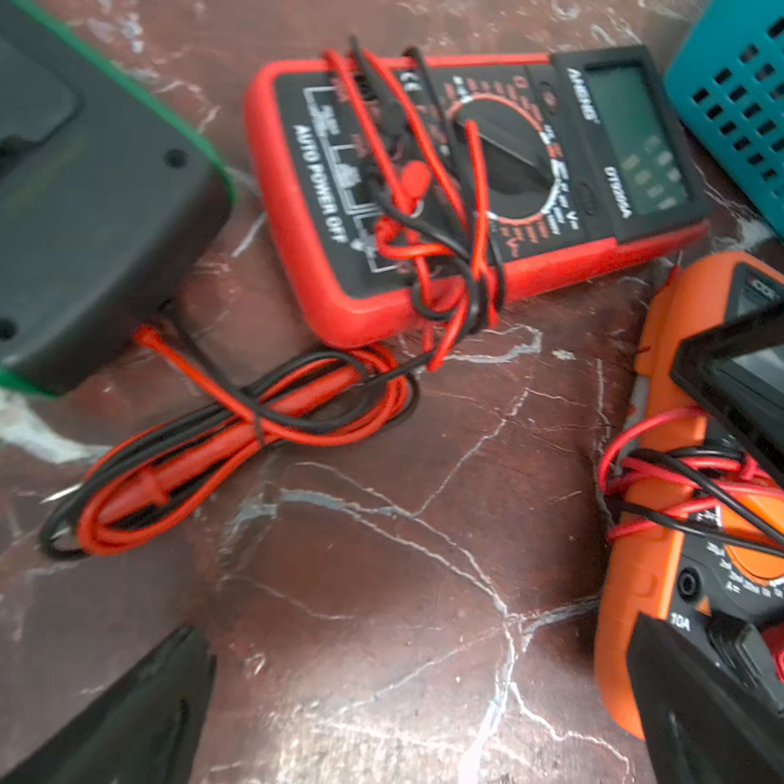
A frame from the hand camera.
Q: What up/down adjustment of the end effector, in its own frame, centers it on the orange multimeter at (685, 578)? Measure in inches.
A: 1.2 inches down
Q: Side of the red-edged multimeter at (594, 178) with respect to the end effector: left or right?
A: right
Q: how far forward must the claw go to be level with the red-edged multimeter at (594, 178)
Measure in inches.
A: 5.1 inches
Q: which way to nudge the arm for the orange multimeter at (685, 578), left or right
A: right
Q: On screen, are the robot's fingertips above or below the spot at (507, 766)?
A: above
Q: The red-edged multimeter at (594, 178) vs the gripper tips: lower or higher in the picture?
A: higher
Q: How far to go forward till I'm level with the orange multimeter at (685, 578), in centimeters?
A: 4.1 centimeters
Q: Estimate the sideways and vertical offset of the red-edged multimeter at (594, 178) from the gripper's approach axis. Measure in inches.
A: 2.7 inches to the right; 3.1 inches up
